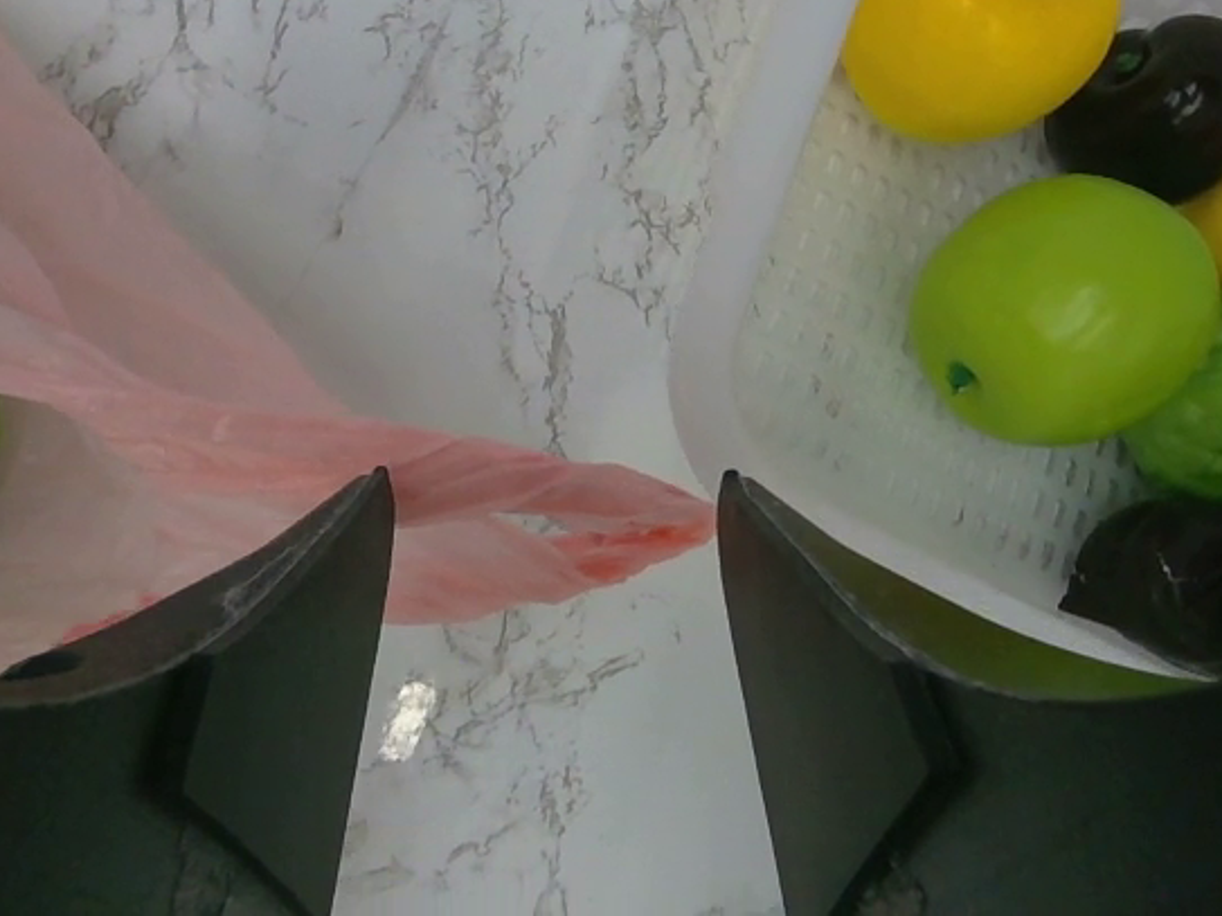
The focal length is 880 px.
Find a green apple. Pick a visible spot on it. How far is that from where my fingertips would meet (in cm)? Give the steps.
Where the fingertips would meet: pixel (551, 501), depth ≈ 14.9 cm
Green apple: pixel (1070, 307), depth ≈ 23.5 cm
Ahead = object depth - fingertip depth = 23.5 - 14.9 = 8.6 cm
Right of the fingertips ≈ 13.8 cm
Down from the fingertips ≈ -4.0 cm
Total distance = √(ahead² + right² + down²) = √(8.6² + 13.8² + (-4.0)²) = 16.7 cm
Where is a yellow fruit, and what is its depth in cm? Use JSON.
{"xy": [989, 5], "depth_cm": 25.2}
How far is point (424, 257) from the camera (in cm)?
27.1
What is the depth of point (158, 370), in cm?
21.7
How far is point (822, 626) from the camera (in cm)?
9.2
